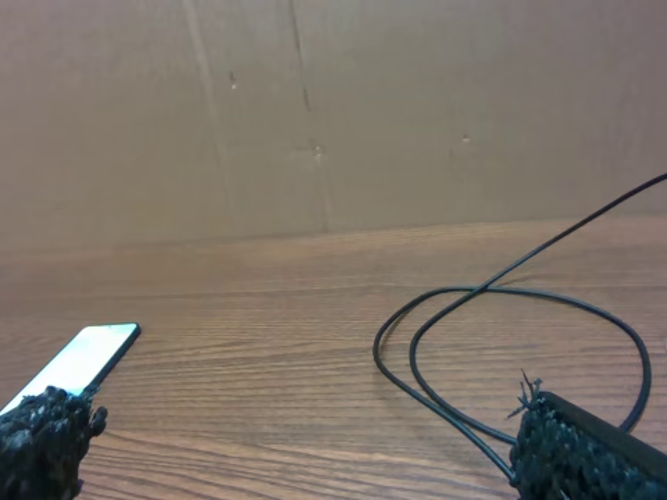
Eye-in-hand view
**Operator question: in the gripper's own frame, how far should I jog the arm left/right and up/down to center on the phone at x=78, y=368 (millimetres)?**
Left by 228 millimetres and down by 221 millimetres

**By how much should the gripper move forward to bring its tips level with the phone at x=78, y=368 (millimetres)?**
About 280 millimetres

